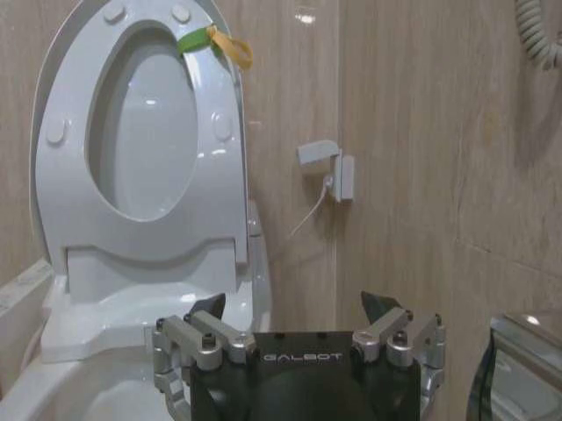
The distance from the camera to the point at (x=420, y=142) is 47.8 centimetres.
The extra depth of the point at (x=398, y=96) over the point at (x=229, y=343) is 41.5 centimetres.
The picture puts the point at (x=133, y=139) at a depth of 58.4 centimetres.
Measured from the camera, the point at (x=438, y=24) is 42.5 centimetres away.
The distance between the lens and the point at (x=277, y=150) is 89.7 centimetres.
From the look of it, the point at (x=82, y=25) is 55.1 centimetres from the camera.
